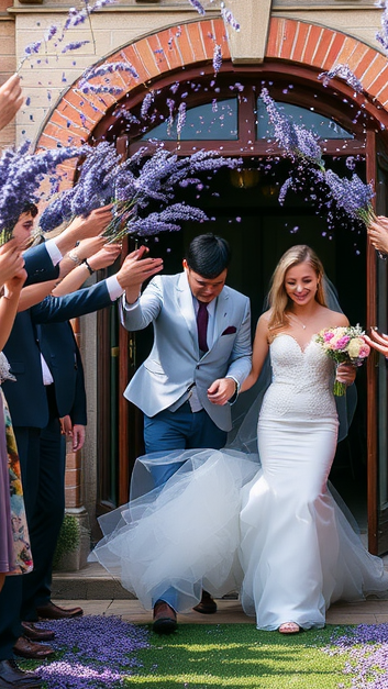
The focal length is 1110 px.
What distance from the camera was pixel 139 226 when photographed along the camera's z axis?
4.47 m

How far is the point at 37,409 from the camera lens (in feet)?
15.1

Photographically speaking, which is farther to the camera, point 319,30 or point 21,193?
point 319,30

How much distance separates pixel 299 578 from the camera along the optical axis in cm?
583

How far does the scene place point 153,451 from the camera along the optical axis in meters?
6.35

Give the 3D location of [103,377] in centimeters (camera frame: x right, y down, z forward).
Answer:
(-57, 21, 713)

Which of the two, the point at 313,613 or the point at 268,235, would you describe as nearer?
the point at 313,613

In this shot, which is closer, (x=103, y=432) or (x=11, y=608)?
(x=11, y=608)

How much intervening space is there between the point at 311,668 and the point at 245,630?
0.91 m

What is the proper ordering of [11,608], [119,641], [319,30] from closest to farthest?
[11,608], [119,641], [319,30]

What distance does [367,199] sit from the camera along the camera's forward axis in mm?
5098

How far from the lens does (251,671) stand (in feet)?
16.1

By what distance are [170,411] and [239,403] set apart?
0.80 m

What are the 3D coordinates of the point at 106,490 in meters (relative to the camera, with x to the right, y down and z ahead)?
(-0.56, 0.94, 7.22)

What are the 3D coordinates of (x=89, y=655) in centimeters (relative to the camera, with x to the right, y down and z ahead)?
(-47, 141, 511)

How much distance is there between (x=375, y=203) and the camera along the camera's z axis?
6.89 m

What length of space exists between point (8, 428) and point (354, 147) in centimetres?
358

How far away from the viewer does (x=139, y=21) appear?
6831 millimetres

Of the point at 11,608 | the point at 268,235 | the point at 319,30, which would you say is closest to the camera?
the point at 11,608

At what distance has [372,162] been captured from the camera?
680 centimetres

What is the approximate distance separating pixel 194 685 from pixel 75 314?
5.47 feet

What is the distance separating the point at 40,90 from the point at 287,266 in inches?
75.9

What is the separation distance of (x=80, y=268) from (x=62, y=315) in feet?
0.74
